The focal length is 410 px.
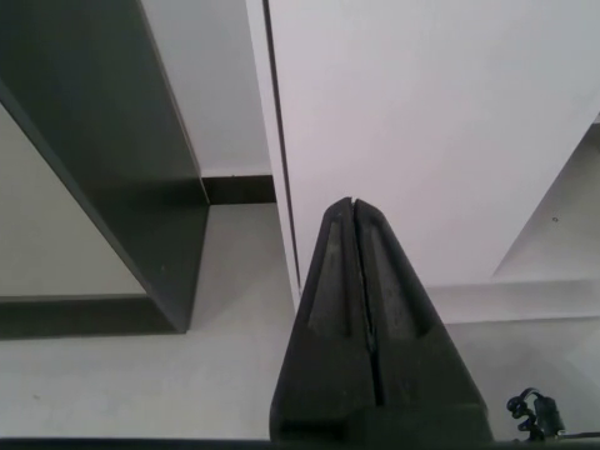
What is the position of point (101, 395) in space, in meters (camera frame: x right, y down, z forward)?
(-0.300, 0.259, 0.627)

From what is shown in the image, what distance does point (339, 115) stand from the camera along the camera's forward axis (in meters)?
0.327

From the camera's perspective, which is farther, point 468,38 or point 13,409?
point 13,409

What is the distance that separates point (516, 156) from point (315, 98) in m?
0.195

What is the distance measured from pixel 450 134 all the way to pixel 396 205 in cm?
9.7

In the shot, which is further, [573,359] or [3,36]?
[573,359]

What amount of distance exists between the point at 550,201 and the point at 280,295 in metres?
0.453

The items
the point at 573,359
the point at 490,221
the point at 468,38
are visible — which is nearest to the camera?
the point at 468,38

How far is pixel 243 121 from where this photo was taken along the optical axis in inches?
27.02

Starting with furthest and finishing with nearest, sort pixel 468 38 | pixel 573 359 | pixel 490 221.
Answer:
pixel 573 359 → pixel 490 221 → pixel 468 38

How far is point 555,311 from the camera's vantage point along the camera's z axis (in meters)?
0.627

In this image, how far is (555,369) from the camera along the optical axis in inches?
23.89

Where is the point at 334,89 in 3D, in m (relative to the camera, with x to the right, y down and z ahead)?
(0.026, -0.102, 0.309)

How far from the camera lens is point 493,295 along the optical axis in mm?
622

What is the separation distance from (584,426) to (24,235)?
0.768m

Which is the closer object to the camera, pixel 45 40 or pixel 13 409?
pixel 45 40

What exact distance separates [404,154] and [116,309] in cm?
54.0

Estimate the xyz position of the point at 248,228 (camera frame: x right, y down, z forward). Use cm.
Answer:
(-9.9, 0.6, 79.5)

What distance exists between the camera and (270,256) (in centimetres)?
75.2

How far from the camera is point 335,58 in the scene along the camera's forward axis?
0.288m

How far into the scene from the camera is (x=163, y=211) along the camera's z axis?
0.599m

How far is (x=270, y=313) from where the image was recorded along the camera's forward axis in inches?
27.00

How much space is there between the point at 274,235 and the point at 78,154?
425 millimetres
